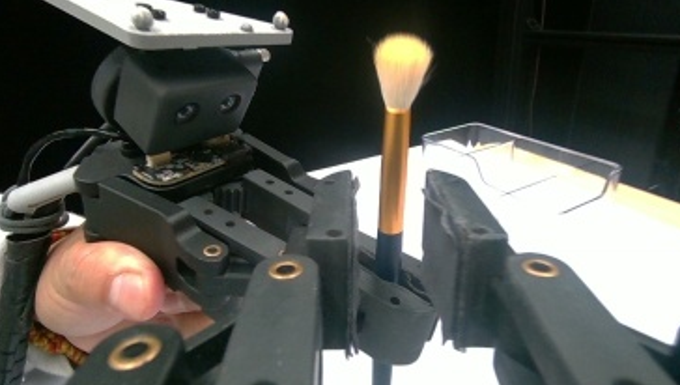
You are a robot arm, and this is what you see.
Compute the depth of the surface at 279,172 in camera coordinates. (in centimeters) I'd estimate 18.5 centimeters.
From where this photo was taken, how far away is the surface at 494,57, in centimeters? The surface at 494,57 sits about 122.9 centimeters away.
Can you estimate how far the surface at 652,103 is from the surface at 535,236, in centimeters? Somewhere around 133.9 centimeters.
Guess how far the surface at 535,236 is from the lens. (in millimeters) It's roughly 244 millimeters from the lens.
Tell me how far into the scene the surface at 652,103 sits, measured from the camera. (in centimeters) About 122.2 centimeters.
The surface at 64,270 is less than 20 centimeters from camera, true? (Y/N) Y
